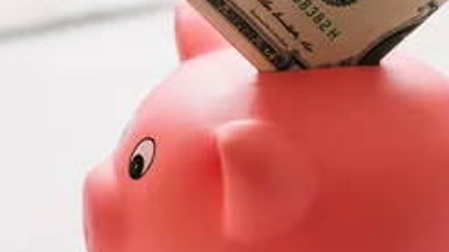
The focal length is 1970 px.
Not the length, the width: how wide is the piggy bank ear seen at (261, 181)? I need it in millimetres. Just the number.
24

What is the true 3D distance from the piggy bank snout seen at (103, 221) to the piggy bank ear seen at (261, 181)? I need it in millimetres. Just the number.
55

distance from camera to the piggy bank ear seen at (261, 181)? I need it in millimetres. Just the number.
503

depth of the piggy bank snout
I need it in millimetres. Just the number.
532

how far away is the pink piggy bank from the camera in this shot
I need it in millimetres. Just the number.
513

